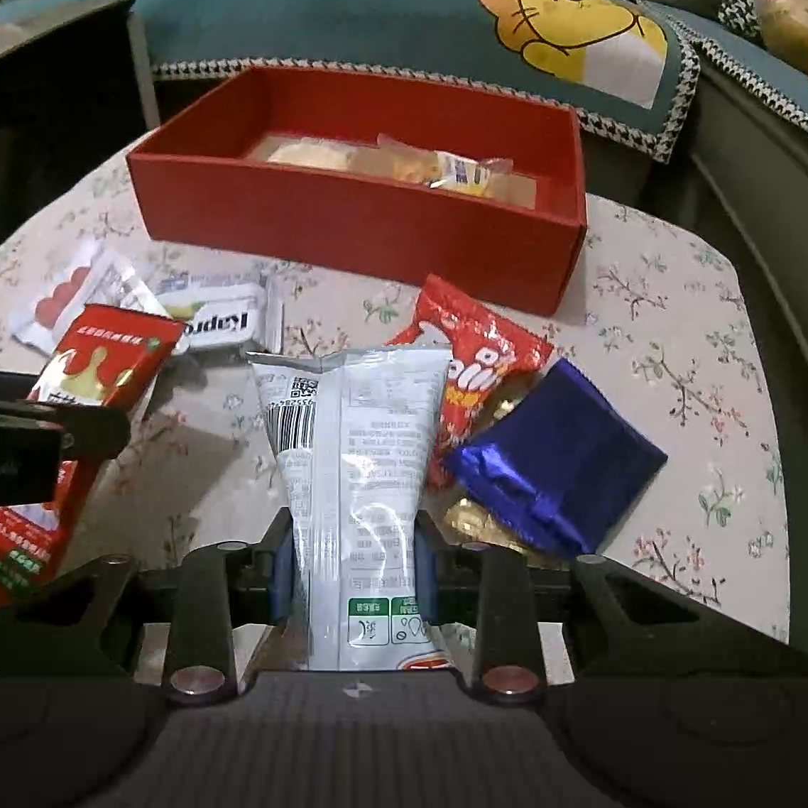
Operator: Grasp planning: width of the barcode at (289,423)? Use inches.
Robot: 0.5 in
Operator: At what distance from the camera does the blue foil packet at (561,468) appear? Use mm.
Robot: 216 mm
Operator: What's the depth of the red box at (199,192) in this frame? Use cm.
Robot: 30.4 cm
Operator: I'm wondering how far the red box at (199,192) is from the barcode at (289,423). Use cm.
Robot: 22.4 cm
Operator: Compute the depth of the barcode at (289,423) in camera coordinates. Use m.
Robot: 0.146 m
